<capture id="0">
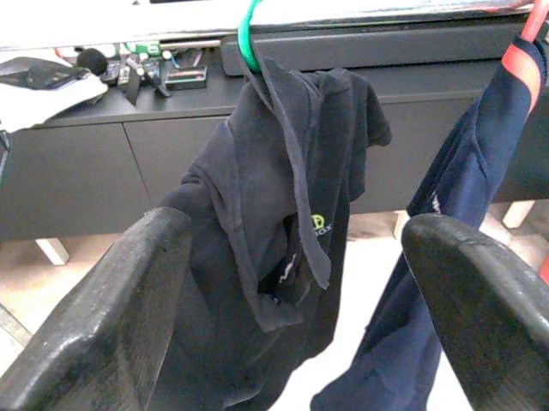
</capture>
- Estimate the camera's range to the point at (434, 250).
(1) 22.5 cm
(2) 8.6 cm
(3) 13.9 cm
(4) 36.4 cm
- 2
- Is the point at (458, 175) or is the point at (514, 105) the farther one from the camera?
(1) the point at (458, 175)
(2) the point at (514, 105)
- 1
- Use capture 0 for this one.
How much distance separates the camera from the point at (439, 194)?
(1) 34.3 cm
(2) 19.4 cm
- 1
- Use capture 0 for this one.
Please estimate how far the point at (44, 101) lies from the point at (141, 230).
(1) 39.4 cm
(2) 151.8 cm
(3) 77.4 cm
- 3
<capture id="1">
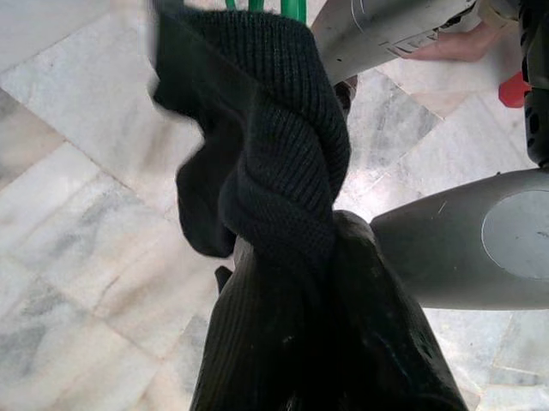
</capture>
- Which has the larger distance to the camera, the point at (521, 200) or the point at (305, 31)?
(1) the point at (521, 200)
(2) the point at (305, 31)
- 1
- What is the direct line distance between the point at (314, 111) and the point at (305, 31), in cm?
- 1.5 cm
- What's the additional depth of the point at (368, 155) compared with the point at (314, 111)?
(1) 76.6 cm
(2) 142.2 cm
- 1
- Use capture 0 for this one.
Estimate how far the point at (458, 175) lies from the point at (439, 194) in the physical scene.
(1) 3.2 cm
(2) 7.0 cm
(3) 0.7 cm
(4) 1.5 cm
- 1
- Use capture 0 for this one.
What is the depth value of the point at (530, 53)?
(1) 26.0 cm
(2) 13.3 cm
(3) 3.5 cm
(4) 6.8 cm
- 1
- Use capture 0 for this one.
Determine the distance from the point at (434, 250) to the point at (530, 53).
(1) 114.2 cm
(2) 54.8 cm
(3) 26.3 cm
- 3
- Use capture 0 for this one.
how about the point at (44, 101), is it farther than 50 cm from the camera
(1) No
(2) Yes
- 2
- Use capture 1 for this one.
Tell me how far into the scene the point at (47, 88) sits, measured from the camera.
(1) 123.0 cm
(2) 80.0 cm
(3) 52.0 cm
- 2
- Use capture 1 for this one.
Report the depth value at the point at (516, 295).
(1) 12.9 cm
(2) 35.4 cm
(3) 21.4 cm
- 3
